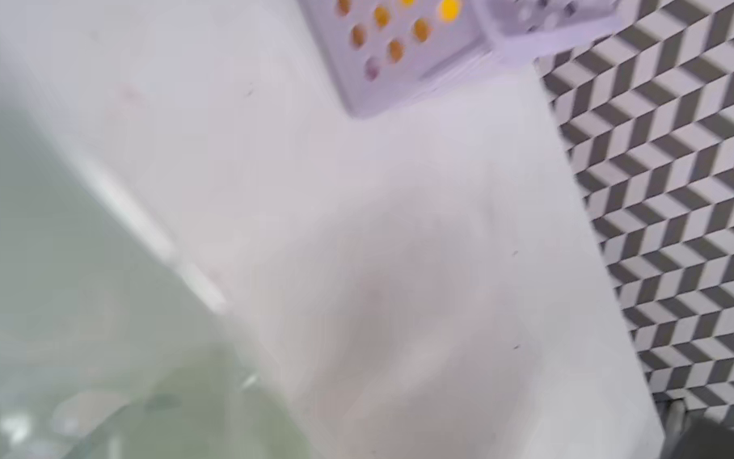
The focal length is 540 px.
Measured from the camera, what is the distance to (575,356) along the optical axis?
1.395 ft

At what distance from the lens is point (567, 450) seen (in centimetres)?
37.4

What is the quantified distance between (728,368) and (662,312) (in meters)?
0.082

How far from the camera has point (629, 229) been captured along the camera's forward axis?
0.598 meters

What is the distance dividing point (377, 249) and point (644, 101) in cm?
40.4

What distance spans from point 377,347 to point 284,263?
6.3 cm

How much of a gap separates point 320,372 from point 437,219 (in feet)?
0.446

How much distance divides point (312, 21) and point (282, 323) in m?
0.141

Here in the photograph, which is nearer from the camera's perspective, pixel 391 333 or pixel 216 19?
pixel 216 19

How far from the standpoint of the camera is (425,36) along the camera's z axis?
0.245 m

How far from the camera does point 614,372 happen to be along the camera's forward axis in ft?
1.574

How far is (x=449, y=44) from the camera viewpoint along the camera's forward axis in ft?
0.785

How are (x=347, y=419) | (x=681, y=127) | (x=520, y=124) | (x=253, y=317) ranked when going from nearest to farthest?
(x=253, y=317) < (x=347, y=419) < (x=520, y=124) < (x=681, y=127)

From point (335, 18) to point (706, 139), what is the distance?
1.412 feet

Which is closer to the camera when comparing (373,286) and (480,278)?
(373,286)

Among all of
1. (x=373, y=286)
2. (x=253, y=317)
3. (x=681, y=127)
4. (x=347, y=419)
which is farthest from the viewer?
(x=681, y=127)

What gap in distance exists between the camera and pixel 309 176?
0.251 metres

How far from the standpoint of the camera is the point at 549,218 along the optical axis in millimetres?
452

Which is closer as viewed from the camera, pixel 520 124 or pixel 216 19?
pixel 216 19

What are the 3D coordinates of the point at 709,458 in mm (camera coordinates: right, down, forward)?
(89, 56, 141)

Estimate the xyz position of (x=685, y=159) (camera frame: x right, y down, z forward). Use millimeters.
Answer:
(301, -57, 557)

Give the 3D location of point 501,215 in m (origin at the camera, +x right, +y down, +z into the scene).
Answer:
(0.094, -0.006, 0.394)

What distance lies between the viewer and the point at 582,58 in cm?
57.9
